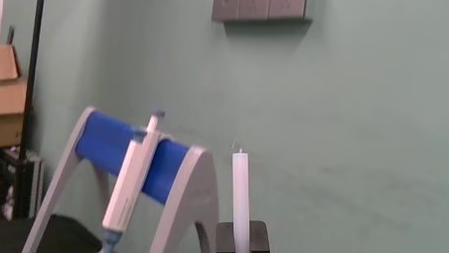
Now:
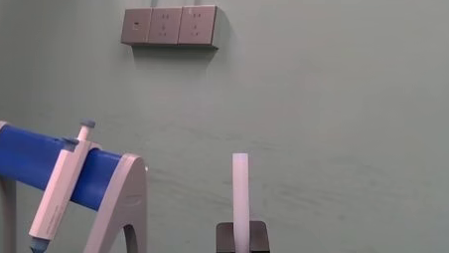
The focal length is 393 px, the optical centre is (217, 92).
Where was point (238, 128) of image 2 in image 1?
[337, 110]
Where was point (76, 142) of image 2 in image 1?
[145, 134]
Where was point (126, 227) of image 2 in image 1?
[196, 224]
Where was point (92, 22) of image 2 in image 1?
[186, 1]
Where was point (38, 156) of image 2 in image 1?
[118, 144]
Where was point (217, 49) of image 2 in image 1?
[311, 20]
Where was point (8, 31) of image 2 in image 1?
[115, 15]
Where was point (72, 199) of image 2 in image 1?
[143, 191]
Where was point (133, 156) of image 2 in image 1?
[200, 149]
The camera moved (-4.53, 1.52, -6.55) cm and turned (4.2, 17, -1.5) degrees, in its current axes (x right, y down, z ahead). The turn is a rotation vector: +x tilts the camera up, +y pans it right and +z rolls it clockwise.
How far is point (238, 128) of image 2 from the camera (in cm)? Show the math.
Match in image 1: (337, 110)
Lens distortion: small
Without the rotation = (337, 110) rotated by (-4.2, -17, 1.5) degrees = (216, 139)
Parallax in x = 216 - 238 = -22 px
Pixels from centre = 216 - 217 = -1 px
Depth = (focal length · move right - pixels from centre · move ahead) / parallax = (393 · (-4.53) - (-1) · (-6.55)) / (-22) = (-1780.29 - 6.55) / (-22) = -1786.84 / (-22) = 81.2 cm
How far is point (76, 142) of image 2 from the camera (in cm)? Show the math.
Match in image 1: (145, 134)
Lens distortion: small
Without the rotation = (145, 134) rotated by (-4.2, -17, 1.5) degrees = (10, 166)
Parallax in x = 10 - 76 = -66 px
Pixels from centre = 10 - 217 = -207 px
Depth = (focal length · move right - pixels from centre · move ahead) / parallax = (393 · (-4.53) - (-207) · (-6.55)) / (-66) = (-1780.29 - 1355.85) / (-66) = -3136.14 / (-66) = 47.5 cm
